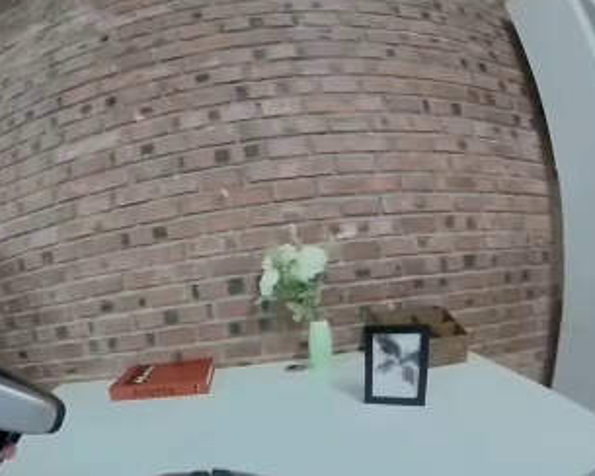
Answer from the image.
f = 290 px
camera to the spot at pixel [244, 289] distance pls
A: 67 in B: 7 in C: 14 in D: 31 in
Answer:
D
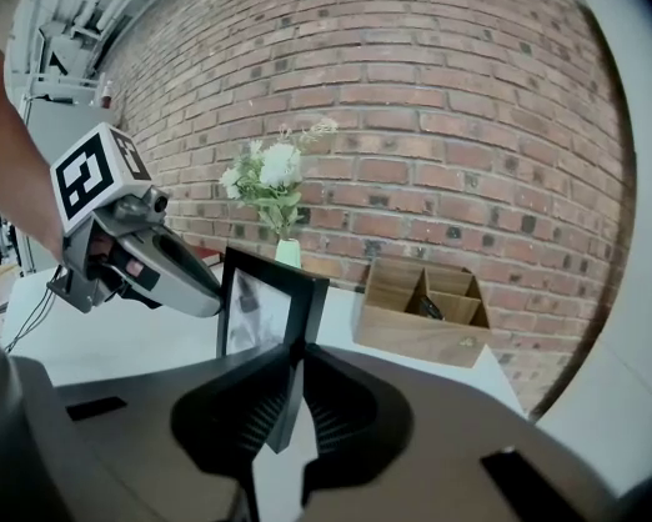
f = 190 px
camera to the spot at pixel [154, 157] distance pls
A: 14 in B: 46 in C: 31 in D: 21 in
Answer:
D
